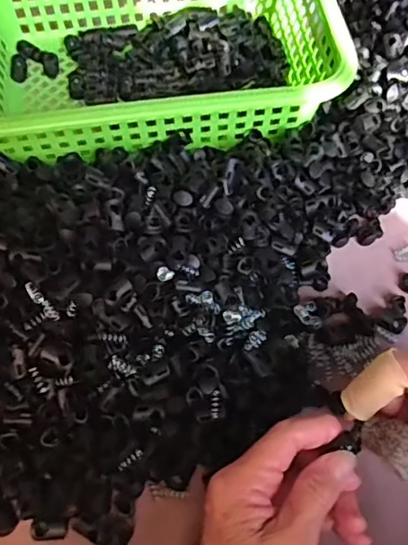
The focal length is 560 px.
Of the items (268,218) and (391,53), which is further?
(391,53)

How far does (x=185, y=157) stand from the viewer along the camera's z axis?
43.7 cm

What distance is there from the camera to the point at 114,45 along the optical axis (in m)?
0.529

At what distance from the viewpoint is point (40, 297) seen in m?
0.335

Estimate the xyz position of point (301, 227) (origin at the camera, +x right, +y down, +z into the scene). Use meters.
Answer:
(0.070, -0.032, 0.403)

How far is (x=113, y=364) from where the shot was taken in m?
0.343

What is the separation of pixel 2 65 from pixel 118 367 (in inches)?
12.46

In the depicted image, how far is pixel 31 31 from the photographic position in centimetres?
53.9

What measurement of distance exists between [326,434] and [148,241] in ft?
0.528

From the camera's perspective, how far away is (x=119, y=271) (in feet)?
1.151

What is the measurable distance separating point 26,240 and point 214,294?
12.1 cm

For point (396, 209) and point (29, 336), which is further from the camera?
point (396, 209)

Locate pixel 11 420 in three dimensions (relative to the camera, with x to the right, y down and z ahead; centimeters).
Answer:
(-11.4, 8.7, 32.7)

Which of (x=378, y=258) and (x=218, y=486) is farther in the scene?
(x=378, y=258)

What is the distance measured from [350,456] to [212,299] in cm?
12.6

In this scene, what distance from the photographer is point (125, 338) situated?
34.6 centimetres

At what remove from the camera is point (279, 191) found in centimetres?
39.7

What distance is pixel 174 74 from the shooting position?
50.5 centimetres

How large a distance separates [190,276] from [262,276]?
5.0cm

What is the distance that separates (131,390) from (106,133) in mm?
190

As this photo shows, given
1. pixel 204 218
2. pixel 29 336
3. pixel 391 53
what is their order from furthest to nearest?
1. pixel 391 53
2. pixel 204 218
3. pixel 29 336

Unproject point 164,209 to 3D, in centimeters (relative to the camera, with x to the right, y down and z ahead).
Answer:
(-2.6, -4.1, 37.2)

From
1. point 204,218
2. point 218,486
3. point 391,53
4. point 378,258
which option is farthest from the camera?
point 391,53
